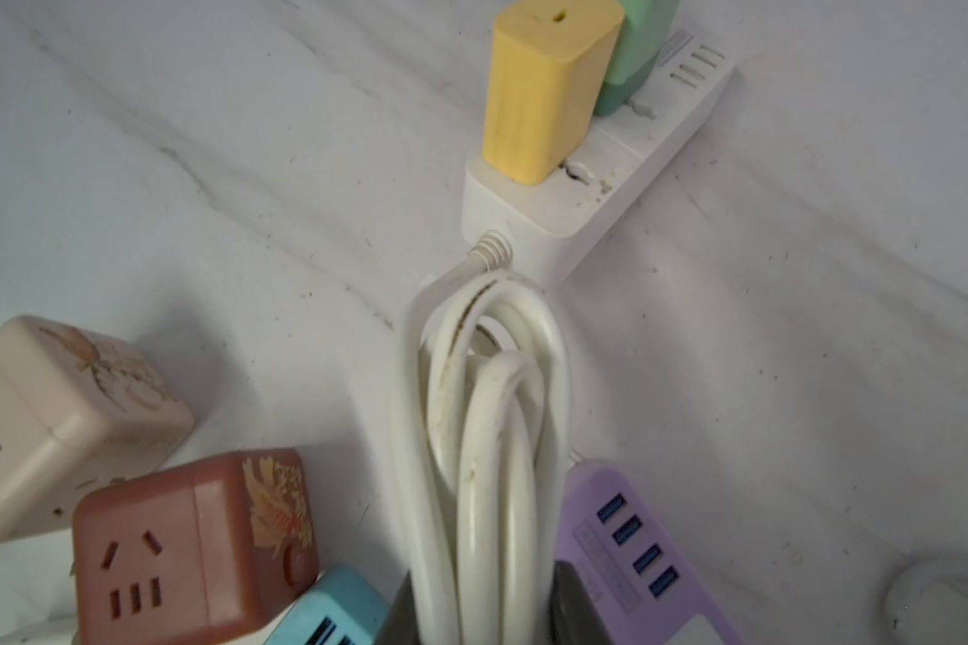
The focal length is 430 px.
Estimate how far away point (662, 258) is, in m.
0.221
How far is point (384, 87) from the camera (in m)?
0.238
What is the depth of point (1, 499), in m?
0.138
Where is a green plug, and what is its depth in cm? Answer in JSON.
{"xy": [624, 78], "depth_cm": 16.0}
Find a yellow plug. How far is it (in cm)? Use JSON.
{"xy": [556, 30], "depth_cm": 13.1}
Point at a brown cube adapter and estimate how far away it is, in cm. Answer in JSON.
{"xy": [196, 544], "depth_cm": 14.0}
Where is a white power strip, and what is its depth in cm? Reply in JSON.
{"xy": [552, 218], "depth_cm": 15.2}
